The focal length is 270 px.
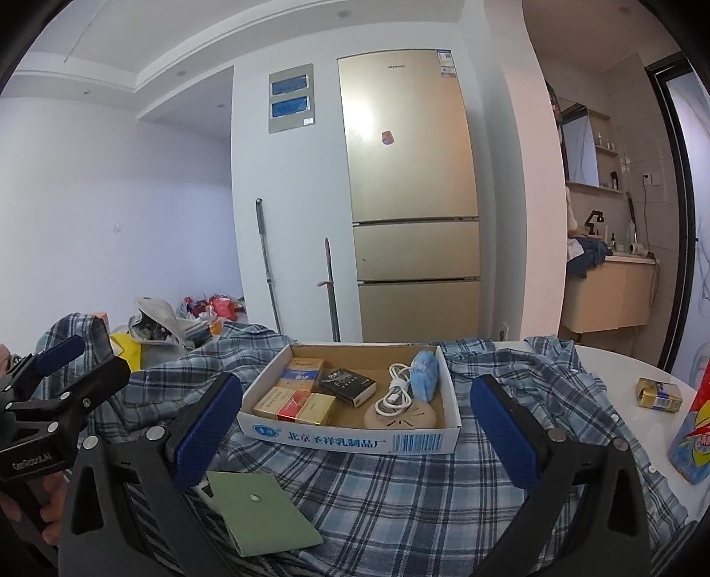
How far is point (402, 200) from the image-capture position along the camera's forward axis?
1042mm

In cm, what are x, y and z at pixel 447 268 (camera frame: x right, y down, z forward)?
(38.5, -11.7, 107.8)

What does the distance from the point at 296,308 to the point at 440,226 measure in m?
1.148

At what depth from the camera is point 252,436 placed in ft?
0.890

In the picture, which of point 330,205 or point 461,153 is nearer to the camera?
point 461,153

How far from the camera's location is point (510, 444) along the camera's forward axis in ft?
0.228

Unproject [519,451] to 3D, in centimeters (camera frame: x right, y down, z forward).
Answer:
(5.2, 4.9, 6.4)

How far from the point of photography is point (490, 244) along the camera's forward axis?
150.0 cm

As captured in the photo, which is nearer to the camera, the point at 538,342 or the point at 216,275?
the point at 538,342

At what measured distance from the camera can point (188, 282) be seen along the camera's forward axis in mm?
2781

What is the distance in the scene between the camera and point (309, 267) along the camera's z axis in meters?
1.745

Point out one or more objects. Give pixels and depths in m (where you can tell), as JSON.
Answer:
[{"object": "white table", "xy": [621, 368]}, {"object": "yellow packet", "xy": [659, 394]}, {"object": "green card", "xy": [262, 511], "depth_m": 0.158}]

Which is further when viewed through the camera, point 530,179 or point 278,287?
point 278,287

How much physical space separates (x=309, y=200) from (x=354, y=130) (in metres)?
0.699

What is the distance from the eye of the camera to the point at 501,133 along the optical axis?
1.111 meters

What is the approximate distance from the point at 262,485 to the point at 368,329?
103.4cm

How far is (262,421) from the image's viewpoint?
0.259m

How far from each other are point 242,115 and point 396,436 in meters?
2.115
